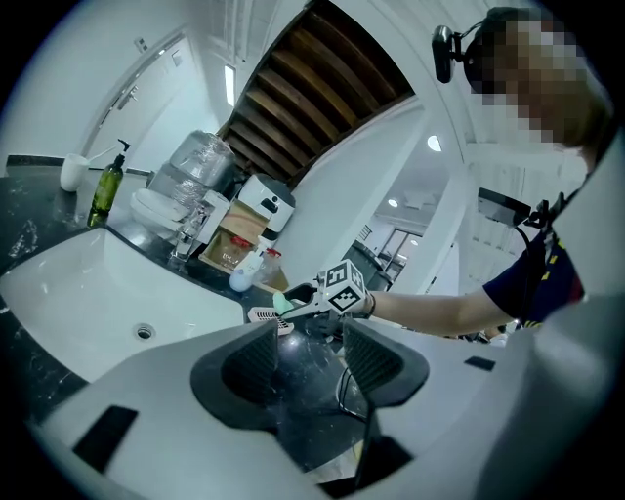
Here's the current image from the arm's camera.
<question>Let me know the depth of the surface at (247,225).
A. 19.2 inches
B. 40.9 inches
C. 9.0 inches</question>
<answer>B.</answer>
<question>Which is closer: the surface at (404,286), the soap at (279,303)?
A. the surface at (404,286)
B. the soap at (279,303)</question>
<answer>B.</answer>
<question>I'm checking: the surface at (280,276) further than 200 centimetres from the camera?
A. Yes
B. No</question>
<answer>B.</answer>
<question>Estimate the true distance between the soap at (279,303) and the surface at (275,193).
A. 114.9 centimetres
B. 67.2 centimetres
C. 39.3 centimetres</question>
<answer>A.</answer>
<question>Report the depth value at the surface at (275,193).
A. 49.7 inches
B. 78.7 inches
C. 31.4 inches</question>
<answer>A.</answer>
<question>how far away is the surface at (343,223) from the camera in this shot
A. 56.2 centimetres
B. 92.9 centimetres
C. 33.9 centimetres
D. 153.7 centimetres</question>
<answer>B.</answer>
